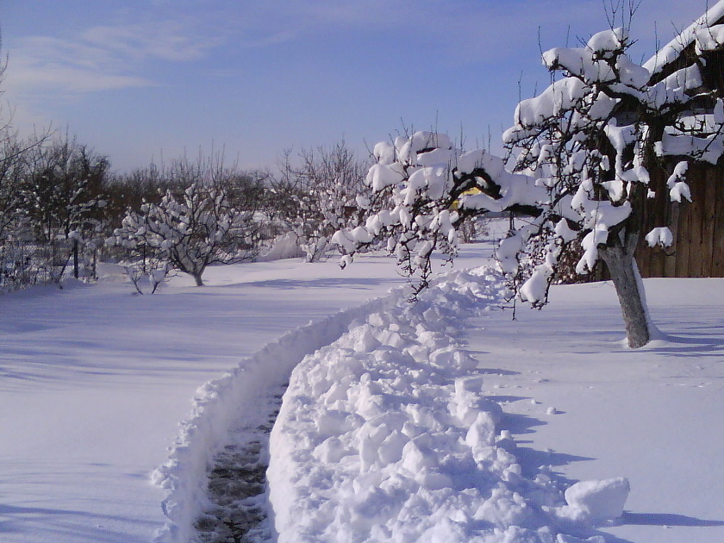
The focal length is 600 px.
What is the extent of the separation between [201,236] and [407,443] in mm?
13178

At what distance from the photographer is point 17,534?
10.5 ft

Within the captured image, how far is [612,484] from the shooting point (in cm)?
315

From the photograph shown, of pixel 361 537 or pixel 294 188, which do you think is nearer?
pixel 361 537

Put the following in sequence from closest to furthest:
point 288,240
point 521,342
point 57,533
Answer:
point 57,533, point 521,342, point 288,240

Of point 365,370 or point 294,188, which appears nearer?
point 365,370

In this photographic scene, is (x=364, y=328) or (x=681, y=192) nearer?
(x=681, y=192)

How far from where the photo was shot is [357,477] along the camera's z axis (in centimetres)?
396

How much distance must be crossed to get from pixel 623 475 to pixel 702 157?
4.01 m

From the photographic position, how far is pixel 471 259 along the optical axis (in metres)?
21.3

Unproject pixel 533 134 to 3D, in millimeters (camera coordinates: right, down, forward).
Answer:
(1815, -1449, 6360)

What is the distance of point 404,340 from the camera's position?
7.66m

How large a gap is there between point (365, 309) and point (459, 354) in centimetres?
472

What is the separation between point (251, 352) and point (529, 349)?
340cm

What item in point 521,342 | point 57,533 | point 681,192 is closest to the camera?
point 57,533

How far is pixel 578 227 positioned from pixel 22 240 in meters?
16.6

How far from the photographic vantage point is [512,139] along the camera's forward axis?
6382 millimetres

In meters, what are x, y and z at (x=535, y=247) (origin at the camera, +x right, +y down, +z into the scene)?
(2.07, -0.28, 7.15)

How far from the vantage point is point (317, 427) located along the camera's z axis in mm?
5025

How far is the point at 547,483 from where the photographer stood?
3.54 m

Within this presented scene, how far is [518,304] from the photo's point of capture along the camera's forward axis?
10.7 m

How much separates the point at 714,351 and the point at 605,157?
7.48ft

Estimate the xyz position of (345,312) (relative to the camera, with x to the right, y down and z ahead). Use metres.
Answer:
(-0.29, 0.71, 10.47)
